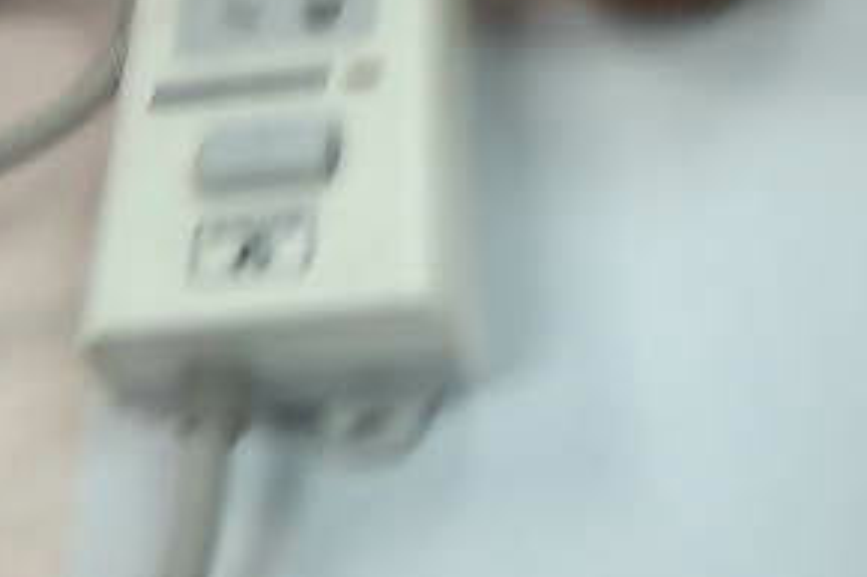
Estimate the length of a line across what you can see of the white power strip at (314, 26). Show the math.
Actual span ≈ 5.7 cm
Edge pixels: (140, 0), (459, 49)
Apparent span = √((459 − 140)² + (49 − 0)²) = 323 px
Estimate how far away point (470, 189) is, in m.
0.244
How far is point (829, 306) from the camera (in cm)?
22.1
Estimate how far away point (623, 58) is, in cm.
26.2
